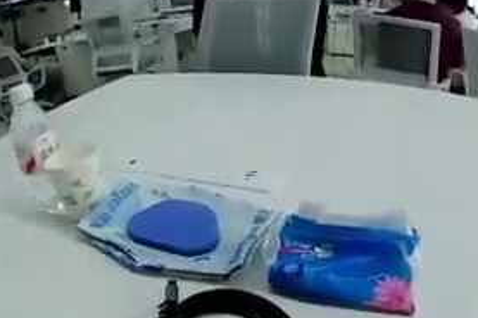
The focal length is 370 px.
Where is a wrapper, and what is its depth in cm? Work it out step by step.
Pixel: (342, 263)
Opposite edges: (338, 307), (347, 217)
Apparent size = sqrt((347 - 338)^2 + (307 - 217)^2) = 90 px
Real size: about 7.9 cm
Depth = focal length * real size / apparent size = 370 * 7.9 / 90 = 32.5 cm
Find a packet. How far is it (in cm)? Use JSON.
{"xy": [178, 227], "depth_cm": 39.7}
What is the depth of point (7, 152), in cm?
72.2
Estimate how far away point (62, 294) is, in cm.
34.3
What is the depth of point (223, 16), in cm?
113.5
